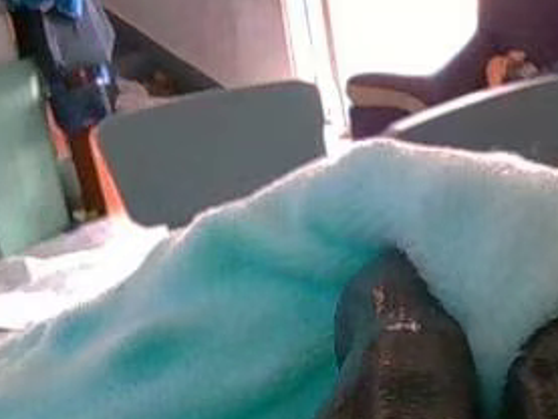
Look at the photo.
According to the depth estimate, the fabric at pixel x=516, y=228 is 0.08 m from the camera.
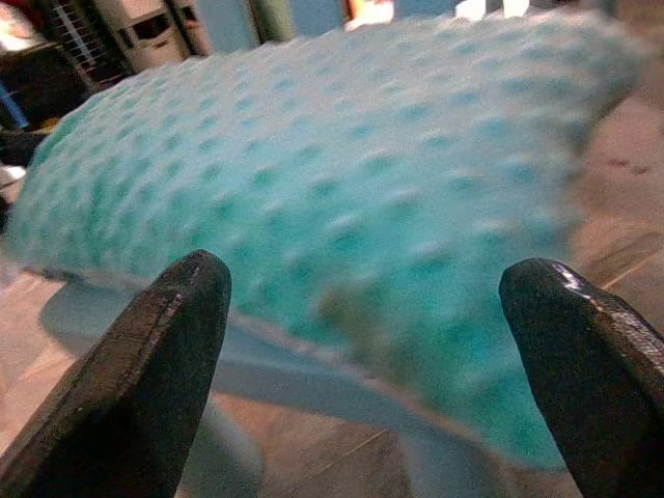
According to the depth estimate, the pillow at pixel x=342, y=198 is 0.15 m from the camera.
